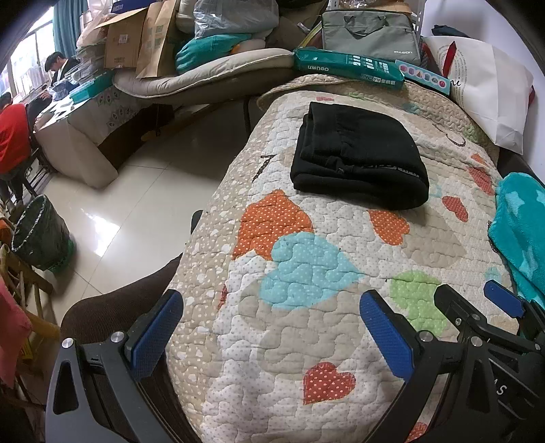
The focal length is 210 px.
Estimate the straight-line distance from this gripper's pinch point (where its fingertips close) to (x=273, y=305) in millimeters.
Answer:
65

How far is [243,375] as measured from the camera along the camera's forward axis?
14.9 cm

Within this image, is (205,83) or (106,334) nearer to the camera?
(106,334)

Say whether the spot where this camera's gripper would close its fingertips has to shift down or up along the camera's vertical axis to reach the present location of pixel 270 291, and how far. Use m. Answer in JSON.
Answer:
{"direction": "down", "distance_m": 0.024}

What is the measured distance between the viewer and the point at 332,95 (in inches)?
18.11

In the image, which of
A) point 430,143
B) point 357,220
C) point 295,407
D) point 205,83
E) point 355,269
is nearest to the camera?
point 295,407

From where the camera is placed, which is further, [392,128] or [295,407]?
[392,128]

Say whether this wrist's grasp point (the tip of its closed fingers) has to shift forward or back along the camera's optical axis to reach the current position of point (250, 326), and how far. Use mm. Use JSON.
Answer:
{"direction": "forward", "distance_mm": 44}

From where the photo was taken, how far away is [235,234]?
0.239 m

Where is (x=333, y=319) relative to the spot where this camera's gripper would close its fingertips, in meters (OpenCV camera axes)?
(0.056, 0.047, 0.042)

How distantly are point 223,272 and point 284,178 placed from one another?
0.148 meters

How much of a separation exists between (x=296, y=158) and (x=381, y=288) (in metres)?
0.189

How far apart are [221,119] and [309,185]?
1.100 m

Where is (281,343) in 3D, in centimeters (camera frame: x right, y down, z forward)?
(0.8, 9.9, 16.2)

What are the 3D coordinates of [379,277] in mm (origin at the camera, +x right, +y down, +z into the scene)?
(112, 51, 195)

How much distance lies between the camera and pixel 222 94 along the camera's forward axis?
52.0 centimetres

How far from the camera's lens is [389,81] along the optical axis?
412 millimetres

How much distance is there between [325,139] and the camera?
0.250 m

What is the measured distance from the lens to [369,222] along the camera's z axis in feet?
0.772

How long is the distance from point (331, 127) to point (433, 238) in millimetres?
211

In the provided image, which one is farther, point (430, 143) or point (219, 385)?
point (430, 143)

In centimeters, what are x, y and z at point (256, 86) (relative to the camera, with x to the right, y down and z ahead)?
(-4.5, -41.1, 50.0)

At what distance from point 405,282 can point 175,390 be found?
269mm

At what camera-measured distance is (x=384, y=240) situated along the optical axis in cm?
22.0

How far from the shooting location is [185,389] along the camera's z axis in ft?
0.486

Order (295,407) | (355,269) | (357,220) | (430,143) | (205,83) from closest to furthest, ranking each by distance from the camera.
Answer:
(295,407) → (355,269) → (357,220) → (430,143) → (205,83)

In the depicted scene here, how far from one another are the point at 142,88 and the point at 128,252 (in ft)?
1.940
